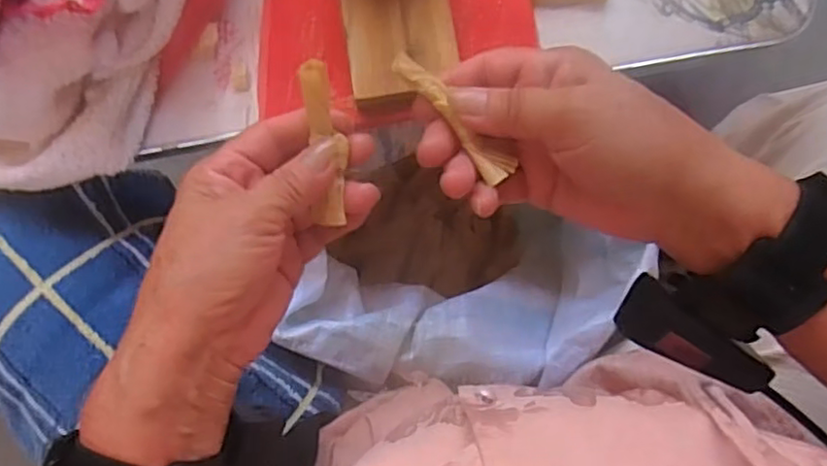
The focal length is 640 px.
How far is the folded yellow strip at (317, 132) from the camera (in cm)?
30.0
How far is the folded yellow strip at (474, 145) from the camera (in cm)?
29.2
